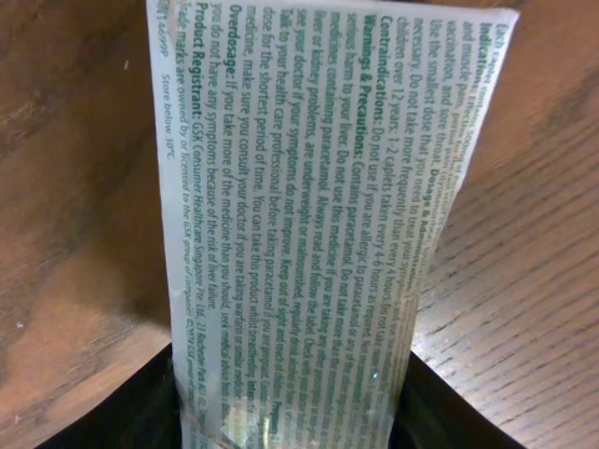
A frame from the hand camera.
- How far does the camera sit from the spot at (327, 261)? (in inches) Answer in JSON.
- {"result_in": 2.5}
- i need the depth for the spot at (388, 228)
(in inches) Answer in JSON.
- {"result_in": 2.5}
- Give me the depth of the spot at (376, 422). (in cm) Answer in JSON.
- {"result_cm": 7.4}
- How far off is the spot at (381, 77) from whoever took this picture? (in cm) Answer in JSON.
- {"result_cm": 5.6}
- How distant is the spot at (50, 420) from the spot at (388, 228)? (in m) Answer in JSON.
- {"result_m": 0.109}
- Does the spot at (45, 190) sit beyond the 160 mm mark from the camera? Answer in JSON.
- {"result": false}
